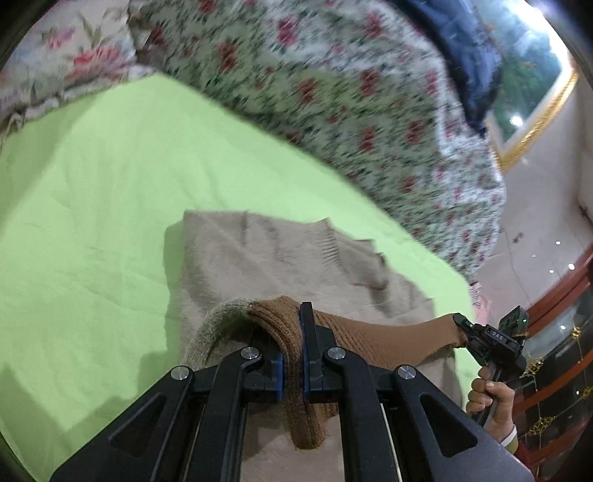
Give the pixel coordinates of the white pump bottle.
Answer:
I can't tell, because I don't see any white pump bottle.
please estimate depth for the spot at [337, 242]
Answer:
290 millimeters
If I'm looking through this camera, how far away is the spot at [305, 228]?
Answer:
279 millimeters
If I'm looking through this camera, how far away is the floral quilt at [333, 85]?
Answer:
254 millimeters
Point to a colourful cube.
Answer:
I can't answer that: there isn't a colourful cube in the photo.
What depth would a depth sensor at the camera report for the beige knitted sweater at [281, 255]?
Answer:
229 millimeters
